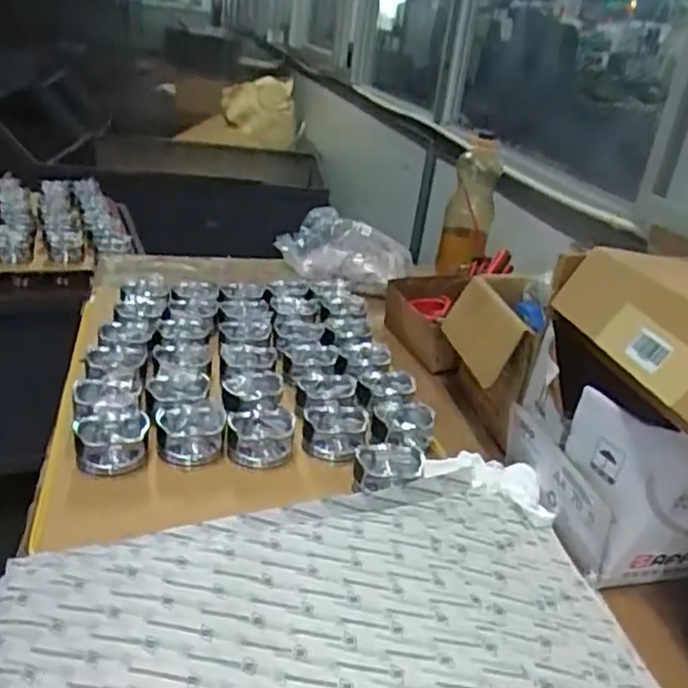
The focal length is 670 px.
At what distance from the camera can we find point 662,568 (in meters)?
0.73

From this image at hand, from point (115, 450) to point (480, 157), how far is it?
975 millimetres

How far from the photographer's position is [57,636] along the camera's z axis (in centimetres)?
56.9

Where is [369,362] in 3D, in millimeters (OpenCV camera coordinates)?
(40, 28, 1036)

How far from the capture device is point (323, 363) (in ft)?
3.40

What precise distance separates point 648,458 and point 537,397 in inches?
7.46

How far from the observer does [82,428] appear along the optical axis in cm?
80.3

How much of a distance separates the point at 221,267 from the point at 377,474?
2.980ft

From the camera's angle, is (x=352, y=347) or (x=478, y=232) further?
(x=478, y=232)

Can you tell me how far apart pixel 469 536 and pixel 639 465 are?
19.8cm

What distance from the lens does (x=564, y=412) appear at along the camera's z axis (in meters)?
0.77

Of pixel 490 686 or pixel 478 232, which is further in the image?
pixel 478 232

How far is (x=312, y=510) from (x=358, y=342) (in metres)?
0.38

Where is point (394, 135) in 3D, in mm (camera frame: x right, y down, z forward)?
(184, -759, 2434)

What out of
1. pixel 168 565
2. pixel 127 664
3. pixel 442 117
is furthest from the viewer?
pixel 442 117

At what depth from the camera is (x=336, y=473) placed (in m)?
0.83

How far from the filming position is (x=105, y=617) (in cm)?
59.0

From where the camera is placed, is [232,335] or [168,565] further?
[232,335]

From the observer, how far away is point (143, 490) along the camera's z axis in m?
0.76

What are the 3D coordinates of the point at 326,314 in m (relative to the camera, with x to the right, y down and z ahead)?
(-0.030, -0.051, 1.165)

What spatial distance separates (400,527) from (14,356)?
45.89 inches

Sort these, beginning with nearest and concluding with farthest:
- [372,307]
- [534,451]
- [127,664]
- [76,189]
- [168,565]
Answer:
1. [127,664]
2. [168,565]
3. [534,451]
4. [372,307]
5. [76,189]

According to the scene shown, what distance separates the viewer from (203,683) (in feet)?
1.79
